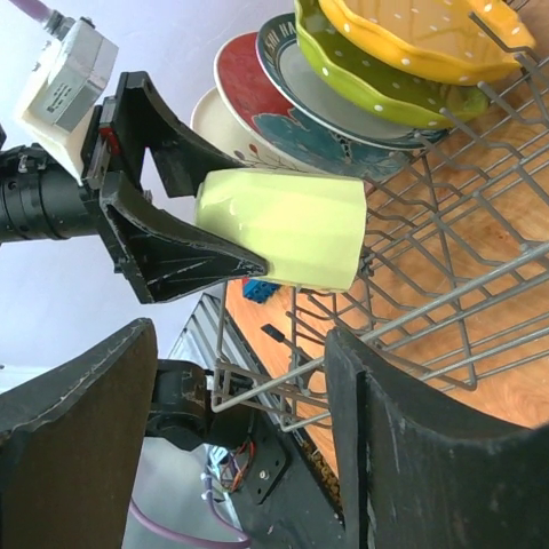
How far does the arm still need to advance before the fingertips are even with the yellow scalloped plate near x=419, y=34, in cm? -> ~30.9 centimeters.
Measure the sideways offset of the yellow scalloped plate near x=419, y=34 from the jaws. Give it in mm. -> 132 millimeters to the right.
